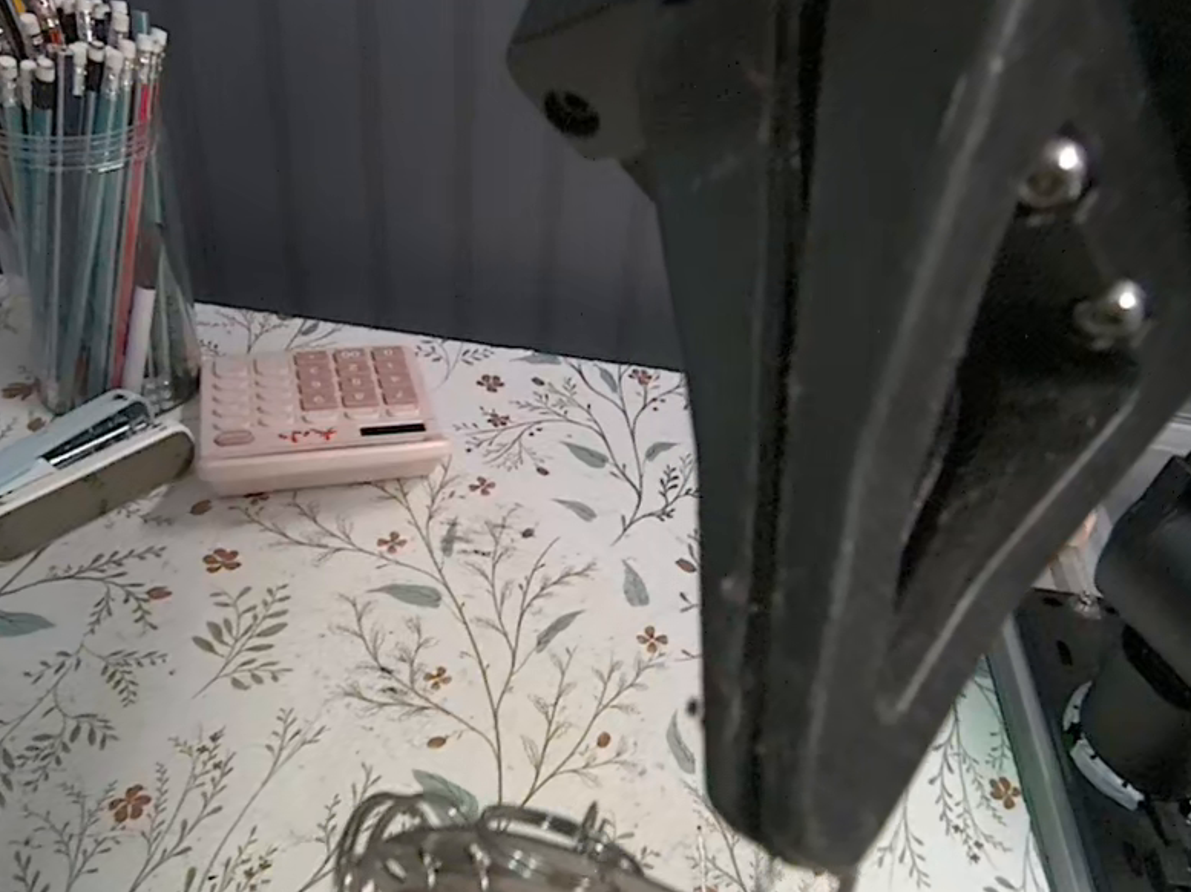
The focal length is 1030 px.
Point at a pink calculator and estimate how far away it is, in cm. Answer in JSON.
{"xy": [305, 419], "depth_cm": 54.5}
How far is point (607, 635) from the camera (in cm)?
50.0
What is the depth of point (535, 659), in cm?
48.2
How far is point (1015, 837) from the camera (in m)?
0.45
